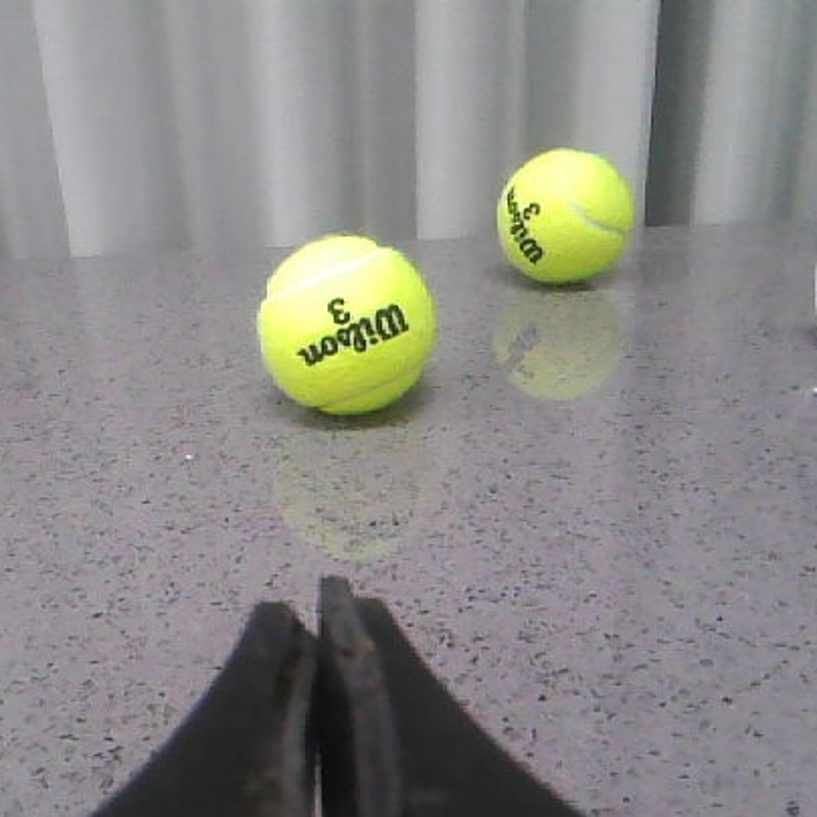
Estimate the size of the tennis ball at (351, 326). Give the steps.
Actual size ≈ 6.1 cm
Endpoints: (266, 298), (429, 353)
Size in pixels = √((429 − 266)² + (353 − 298)²) = 172 px
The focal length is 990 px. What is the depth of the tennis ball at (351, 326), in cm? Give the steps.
Depth = focal length × actual size / size in pixels = 990 × 6.1 / 172 = 35.1 cm
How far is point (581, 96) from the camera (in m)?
0.58
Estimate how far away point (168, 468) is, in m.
0.34
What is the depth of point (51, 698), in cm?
23.7
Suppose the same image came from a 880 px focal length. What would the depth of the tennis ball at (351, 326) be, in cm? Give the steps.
Depth = focal length × actual size / size in pixels = 880 × 6.1 / 172 = 31.2 cm
